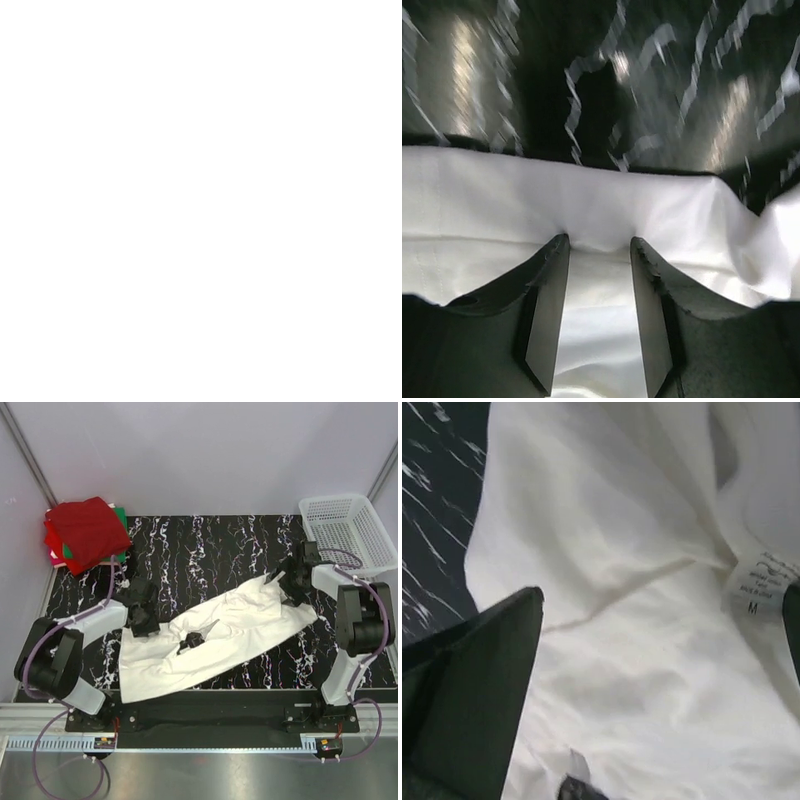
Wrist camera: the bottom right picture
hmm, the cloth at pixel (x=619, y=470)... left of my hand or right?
left
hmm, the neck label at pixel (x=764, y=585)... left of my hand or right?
right
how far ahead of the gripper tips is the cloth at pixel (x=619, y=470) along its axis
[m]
0.028
